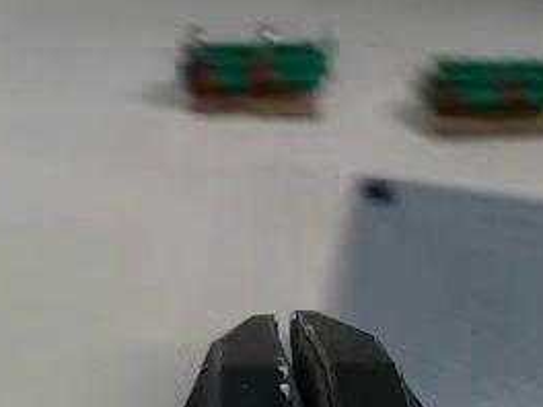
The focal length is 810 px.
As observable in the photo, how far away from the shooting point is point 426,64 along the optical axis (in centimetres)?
27.0

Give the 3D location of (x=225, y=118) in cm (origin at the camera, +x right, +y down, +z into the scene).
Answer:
(-1.4, -2.5, 24.7)

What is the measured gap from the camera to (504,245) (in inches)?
5.97

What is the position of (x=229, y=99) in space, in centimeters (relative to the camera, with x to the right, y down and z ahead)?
(-1.3, -3.1, 25.1)

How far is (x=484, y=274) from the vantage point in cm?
14.7

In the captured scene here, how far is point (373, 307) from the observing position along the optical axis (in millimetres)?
139

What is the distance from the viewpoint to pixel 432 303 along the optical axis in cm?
14.1

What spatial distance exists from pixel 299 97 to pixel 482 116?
55 mm

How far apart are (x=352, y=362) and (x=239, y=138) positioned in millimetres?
171

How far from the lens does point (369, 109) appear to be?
0.255 m

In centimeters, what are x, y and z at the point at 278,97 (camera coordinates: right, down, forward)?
(0.2, -3.2, 25.4)

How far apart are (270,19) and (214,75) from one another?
4.4cm

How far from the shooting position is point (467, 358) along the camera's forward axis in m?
0.134

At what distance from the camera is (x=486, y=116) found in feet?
0.823

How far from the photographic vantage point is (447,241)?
0.494ft
